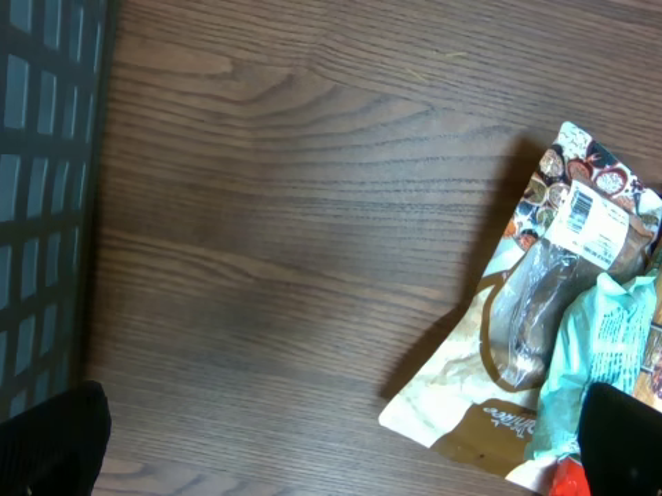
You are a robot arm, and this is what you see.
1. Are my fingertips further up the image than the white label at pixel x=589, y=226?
no
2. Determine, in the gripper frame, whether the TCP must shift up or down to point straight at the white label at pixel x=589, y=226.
down
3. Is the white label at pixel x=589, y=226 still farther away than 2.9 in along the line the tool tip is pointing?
yes
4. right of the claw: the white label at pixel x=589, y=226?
yes
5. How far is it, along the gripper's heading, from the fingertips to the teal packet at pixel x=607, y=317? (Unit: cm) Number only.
14.8
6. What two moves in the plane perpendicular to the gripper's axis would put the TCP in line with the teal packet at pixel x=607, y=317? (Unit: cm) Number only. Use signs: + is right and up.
15.9, -8.0
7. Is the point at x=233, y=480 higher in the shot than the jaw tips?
no
